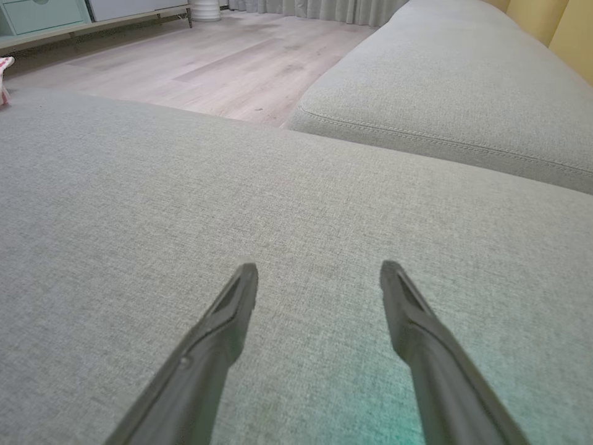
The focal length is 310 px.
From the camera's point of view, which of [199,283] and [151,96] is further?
[151,96]

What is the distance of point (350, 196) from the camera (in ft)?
0.66

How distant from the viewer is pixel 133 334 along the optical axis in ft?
0.40

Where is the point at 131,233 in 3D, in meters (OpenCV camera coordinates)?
(-0.089, 0.006, 0.168)

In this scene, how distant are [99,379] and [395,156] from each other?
0.25 m

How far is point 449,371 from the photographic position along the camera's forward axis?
0.06 meters

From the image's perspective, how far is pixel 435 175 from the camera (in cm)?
23.9

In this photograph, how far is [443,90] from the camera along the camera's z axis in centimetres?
45.4

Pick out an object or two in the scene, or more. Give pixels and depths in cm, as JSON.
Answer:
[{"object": "low cabinet", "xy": [11, 19], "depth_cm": 153.3}]

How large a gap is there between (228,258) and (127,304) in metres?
0.05

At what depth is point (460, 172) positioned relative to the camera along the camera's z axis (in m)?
0.25

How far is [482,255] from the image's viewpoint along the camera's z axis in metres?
0.16

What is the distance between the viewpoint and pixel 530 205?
0.21m

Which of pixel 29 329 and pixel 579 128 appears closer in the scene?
pixel 29 329

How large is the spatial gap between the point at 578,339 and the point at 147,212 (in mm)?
228

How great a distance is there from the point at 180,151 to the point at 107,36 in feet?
9.14

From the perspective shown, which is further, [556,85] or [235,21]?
[235,21]

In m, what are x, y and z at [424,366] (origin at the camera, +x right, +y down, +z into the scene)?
(0.030, 0.034, 0.067)
